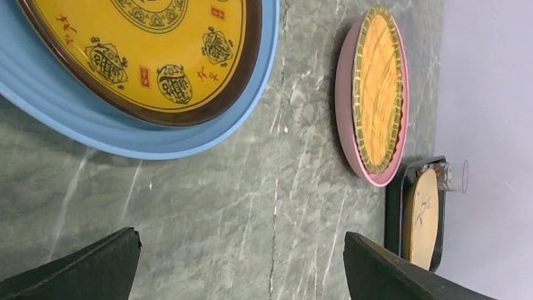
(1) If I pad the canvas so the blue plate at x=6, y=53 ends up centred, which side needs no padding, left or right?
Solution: right
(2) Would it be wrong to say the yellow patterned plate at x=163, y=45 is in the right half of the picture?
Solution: yes
